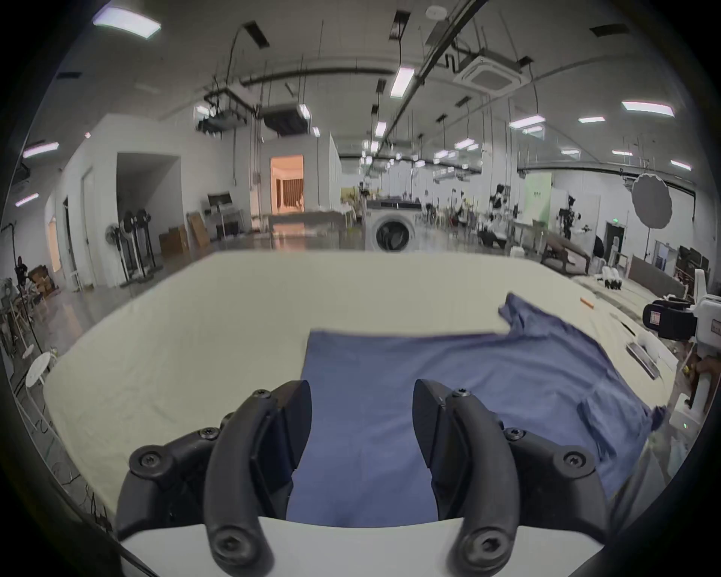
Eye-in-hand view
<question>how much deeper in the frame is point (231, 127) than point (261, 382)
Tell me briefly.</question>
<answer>Just about 4.05 m.</answer>
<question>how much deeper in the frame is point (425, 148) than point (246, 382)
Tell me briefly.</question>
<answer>Just about 6.84 m.</answer>
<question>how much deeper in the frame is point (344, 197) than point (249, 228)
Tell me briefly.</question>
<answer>Just about 1.34 m.</answer>
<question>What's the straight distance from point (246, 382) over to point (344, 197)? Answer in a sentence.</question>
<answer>They're about 7.71 m apart.</answer>
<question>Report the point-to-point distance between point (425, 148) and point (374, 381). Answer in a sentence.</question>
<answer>The distance is about 9.31 m.</answer>
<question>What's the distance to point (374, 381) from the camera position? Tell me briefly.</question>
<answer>Looks like 0.31 m.</answer>
